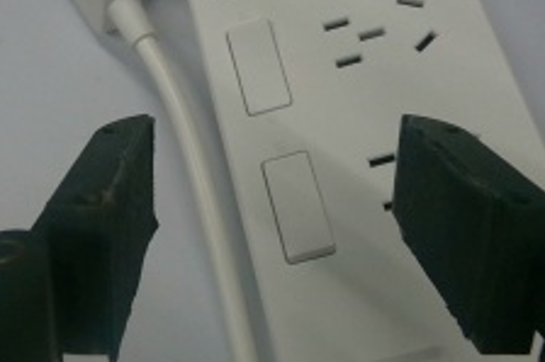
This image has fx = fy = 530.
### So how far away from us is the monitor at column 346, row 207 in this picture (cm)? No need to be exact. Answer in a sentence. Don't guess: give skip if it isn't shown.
skip

